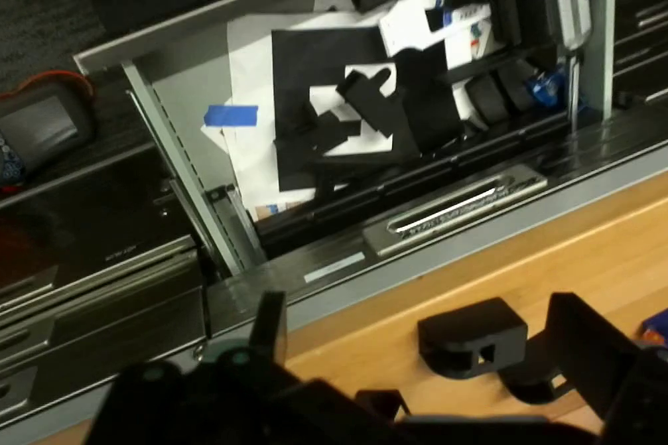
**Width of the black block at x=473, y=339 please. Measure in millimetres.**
58 millimetres

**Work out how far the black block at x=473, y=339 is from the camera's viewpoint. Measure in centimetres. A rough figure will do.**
41 centimetres

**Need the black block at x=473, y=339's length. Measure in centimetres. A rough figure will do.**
9 centimetres

